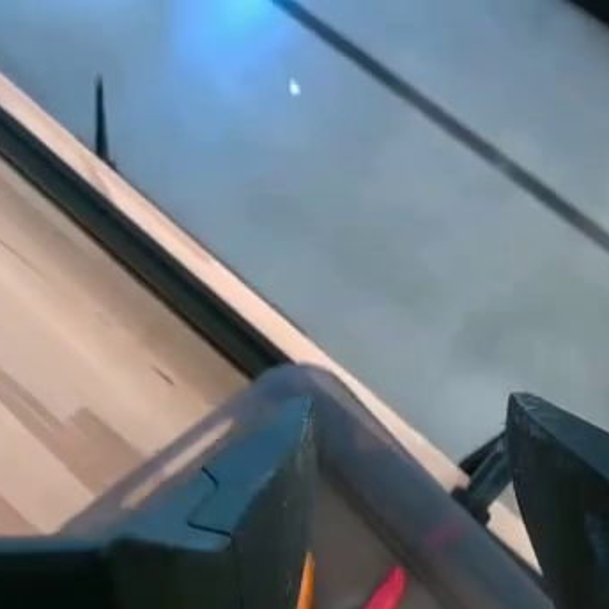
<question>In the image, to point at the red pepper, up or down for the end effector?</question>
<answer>Down</answer>
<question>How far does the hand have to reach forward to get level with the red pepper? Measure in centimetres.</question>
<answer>12.6 centimetres</answer>
